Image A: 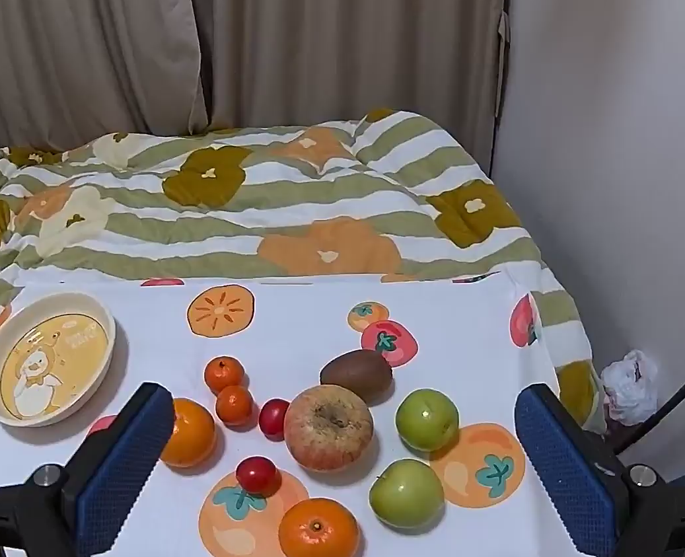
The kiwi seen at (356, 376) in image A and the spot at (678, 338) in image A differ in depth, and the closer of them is the kiwi seen at (356, 376) in image A.
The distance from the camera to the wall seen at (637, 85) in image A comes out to 0.622 metres.
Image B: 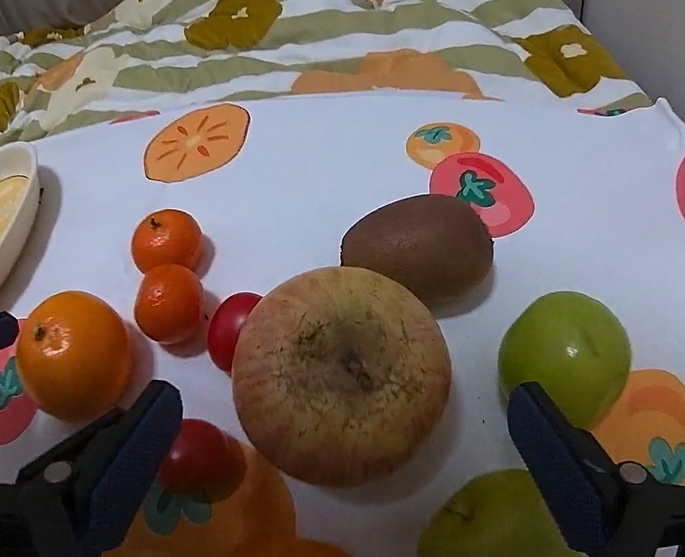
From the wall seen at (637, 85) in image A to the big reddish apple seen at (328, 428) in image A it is 0.890 metres.
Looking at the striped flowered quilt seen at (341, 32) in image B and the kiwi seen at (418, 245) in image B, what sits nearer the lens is the kiwi.
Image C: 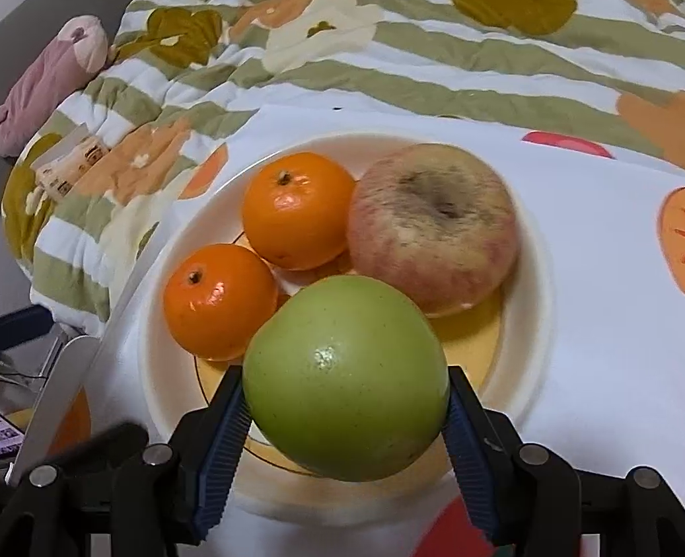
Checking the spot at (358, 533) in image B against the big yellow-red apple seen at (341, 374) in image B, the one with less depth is the big yellow-red apple seen at (341, 374) in image B.
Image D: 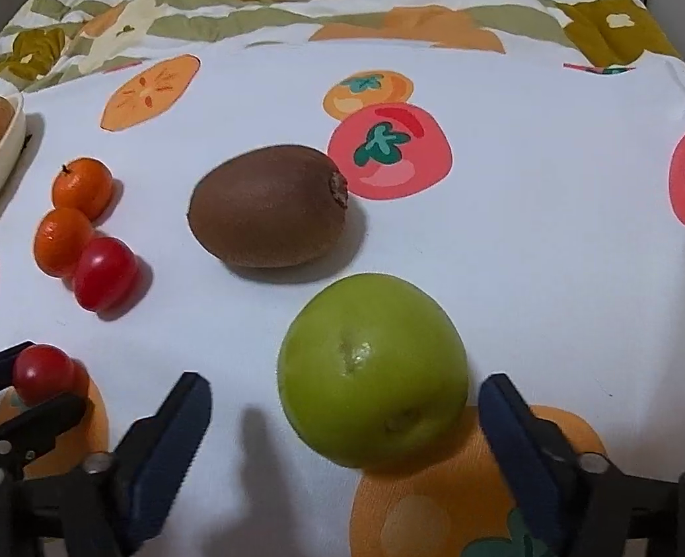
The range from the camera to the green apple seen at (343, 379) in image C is 0.090 metres.
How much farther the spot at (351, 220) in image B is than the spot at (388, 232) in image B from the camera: 0.048 metres.
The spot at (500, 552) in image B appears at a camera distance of 0.089 metres.
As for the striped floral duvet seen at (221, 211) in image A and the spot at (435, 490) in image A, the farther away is the striped floral duvet seen at (221, 211) in image A.
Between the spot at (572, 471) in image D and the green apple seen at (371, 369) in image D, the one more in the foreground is the spot at (572, 471) in image D.
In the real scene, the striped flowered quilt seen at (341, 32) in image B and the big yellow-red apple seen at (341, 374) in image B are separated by 0.696 metres, point to point.
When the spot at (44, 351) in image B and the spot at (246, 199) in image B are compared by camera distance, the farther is the spot at (246, 199) in image B.
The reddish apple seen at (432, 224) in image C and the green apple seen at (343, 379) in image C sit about 0.072 metres from each other.
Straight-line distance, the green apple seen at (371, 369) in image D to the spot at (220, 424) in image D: 0.078 metres.
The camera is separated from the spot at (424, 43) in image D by 0.245 metres.
